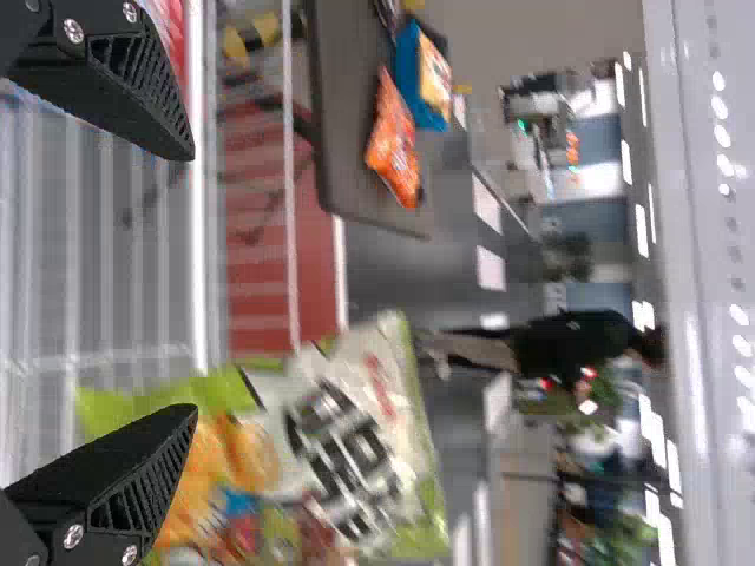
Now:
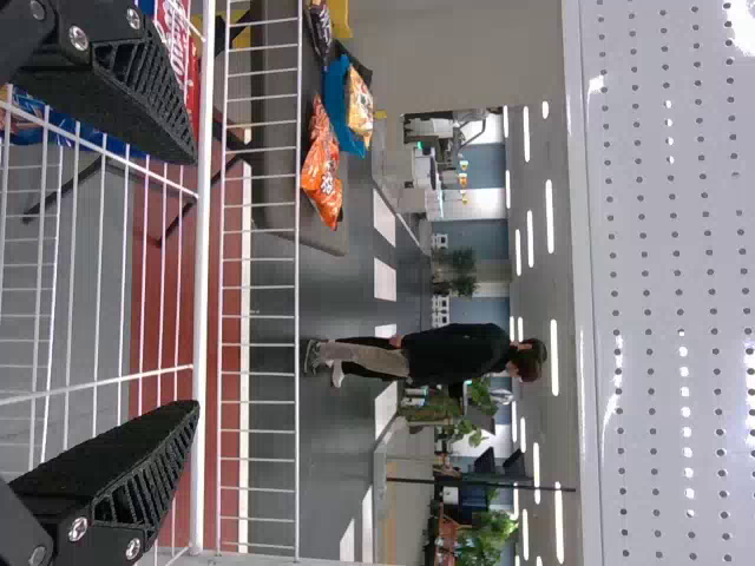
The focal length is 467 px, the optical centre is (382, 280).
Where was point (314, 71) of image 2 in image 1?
[381, 42]
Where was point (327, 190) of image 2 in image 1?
[399, 167]
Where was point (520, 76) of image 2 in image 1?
[625, 16]
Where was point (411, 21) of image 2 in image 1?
out of view
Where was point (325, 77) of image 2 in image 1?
[394, 48]
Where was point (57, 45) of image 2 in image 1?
on the gripper
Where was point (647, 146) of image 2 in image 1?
out of view
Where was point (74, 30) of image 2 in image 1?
on the gripper
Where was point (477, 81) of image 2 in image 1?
[571, 33]
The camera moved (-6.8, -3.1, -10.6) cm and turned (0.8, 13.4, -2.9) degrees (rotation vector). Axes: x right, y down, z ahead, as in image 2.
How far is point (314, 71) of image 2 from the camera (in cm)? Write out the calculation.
Same point in image 1: (381, 42)
Lens distortion: small
With the camera's turn undone = (381, 42) rotated by (-0.8, -13.4, 2.9) degrees = (282, 42)
Shift in x = 282 - 314 = -32 px
Pixels from centre = 282 - 382 = -100 px
Depth = (focal length * move right - pixels from centre * move ahead) / shift = (467 * (-6.8) - (-100) * (-10.6)) / (-32) = (-3175.6 - 1060) / (-32) = -4235.6 / (-32) = 132.4 cm
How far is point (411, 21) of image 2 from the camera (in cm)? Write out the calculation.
Same point in image 1: out of view, so can't triangulate
Depth by eye ≈ 162.3 cm
